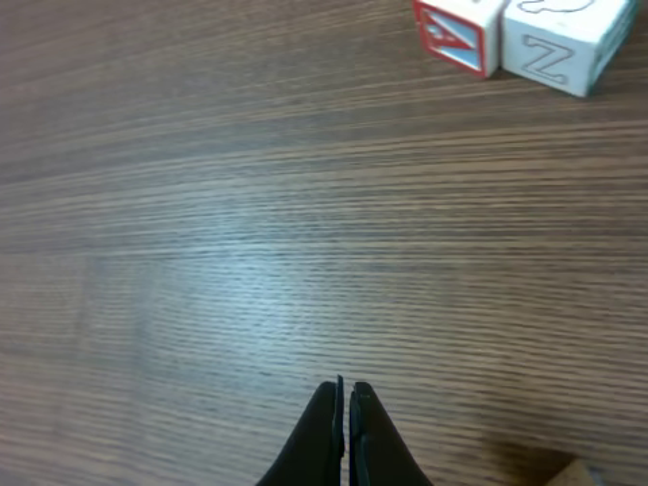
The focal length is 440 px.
| sensor-to-spot at pixel (435,182) distance | 159 mm. |
| depth at the spot at pixel (531,69) | 147 mm. |
| measured depth of the spot at pixel (124,41) | 247 mm. |
